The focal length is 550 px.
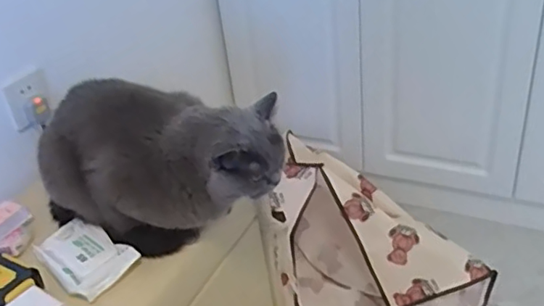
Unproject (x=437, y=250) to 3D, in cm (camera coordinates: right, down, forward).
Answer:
(35.5, 20.9, 118.6)

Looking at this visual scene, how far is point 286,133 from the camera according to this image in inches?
61.77

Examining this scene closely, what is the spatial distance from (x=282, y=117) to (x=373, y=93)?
31.9 centimetres

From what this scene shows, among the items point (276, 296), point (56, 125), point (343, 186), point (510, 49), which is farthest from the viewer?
point (343, 186)

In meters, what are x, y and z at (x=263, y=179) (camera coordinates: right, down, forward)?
(-0.011, 0.035, 0.727)

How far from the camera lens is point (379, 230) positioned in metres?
1.205

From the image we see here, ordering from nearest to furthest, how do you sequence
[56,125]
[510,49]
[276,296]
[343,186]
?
[56,125]
[276,296]
[510,49]
[343,186]

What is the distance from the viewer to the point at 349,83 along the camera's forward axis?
1495mm

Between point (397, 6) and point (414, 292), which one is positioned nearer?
point (414, 292)

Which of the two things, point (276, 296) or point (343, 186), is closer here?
point (276, 296)

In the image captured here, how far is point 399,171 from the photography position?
1533 millimetres

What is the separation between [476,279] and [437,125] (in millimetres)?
418

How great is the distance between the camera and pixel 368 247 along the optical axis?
3.991 feet

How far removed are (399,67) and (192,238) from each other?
804mm

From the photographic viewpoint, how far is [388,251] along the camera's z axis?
120.6 cm

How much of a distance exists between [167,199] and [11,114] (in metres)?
0.444

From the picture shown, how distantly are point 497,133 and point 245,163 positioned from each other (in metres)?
0.867

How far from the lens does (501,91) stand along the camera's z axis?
1.301 metres

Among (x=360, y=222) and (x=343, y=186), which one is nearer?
(x=360, y=222)

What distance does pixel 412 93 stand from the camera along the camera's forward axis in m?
1.425

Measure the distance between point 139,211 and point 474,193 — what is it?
3.296 feet

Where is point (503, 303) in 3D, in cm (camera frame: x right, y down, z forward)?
(53.0, 34.5, 126.7)

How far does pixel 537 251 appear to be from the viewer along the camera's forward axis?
1404 mm
